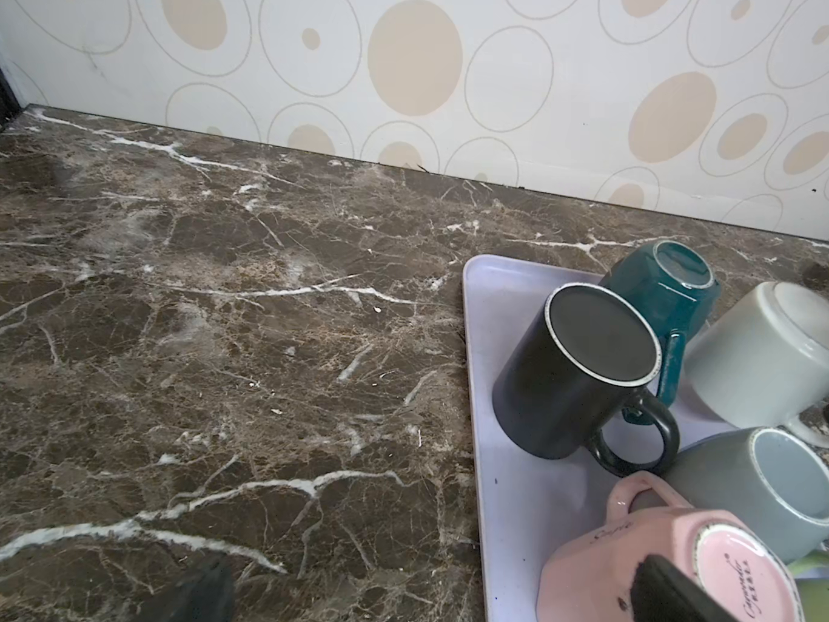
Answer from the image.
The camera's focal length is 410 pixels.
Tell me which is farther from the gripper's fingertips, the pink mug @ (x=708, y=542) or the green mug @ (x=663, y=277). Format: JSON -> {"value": "green mug"}
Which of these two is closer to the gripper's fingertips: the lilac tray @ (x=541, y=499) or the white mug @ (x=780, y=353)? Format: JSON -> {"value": "lilac tray"}
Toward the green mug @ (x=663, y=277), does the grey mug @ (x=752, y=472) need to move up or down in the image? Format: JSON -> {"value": "up"}
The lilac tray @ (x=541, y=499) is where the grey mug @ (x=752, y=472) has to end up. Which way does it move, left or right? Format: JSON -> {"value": "left"}
